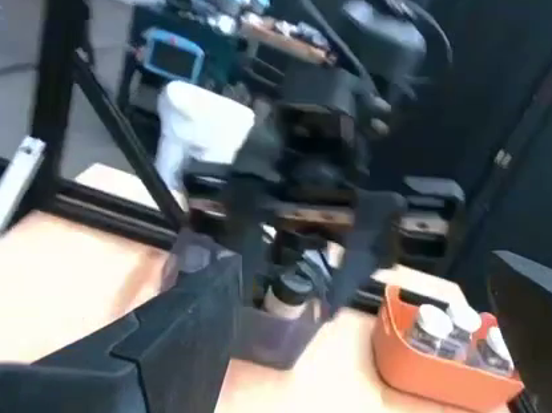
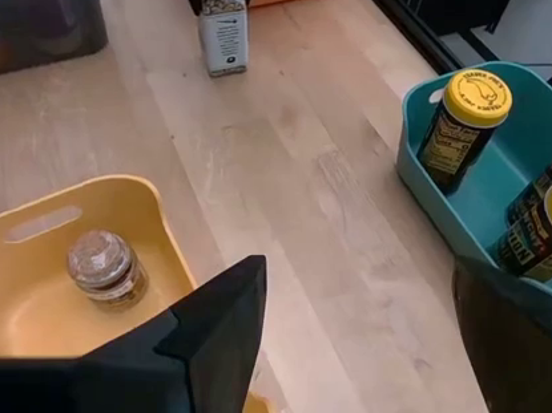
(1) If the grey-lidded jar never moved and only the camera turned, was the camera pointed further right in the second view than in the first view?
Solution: yes
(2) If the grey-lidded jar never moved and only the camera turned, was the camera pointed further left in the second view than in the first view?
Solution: no
